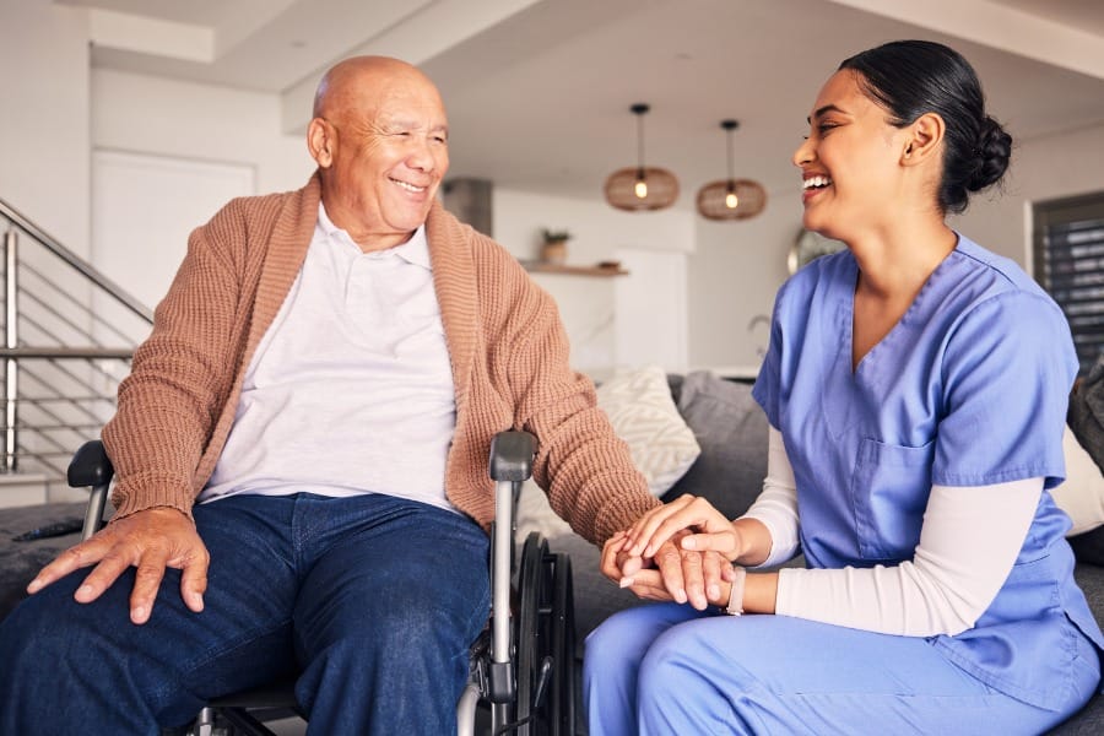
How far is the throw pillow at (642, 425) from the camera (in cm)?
254.7
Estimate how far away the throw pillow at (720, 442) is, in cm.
251.0
